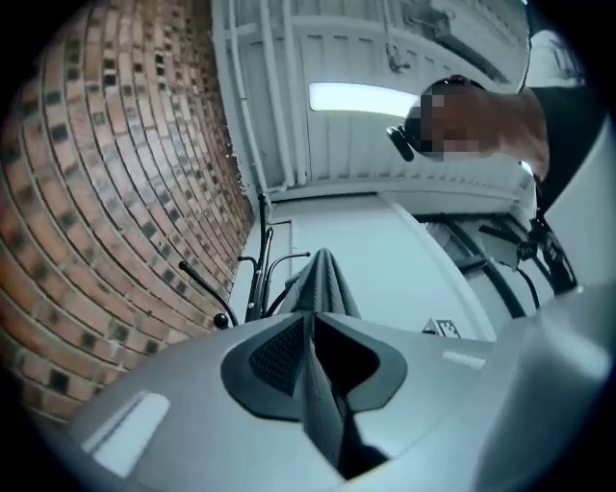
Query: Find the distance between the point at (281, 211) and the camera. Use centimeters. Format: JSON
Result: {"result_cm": 137.7}
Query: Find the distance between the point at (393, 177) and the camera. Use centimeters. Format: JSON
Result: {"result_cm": 150.6}
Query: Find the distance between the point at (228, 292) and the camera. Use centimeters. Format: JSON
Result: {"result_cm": 74.2}
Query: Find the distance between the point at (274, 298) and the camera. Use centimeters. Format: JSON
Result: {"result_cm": 73.2}
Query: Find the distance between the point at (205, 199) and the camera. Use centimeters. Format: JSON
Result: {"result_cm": 61.7}
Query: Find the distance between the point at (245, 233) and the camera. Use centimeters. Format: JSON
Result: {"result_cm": 107.2}
